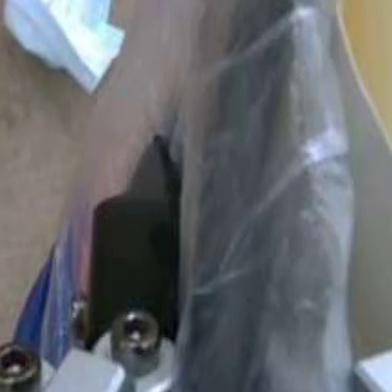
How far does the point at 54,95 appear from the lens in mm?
511

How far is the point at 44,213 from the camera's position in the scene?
0.477 m

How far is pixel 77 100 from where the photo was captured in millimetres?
519

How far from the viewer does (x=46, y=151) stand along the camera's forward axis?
0.493 m

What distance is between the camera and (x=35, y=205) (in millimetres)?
476
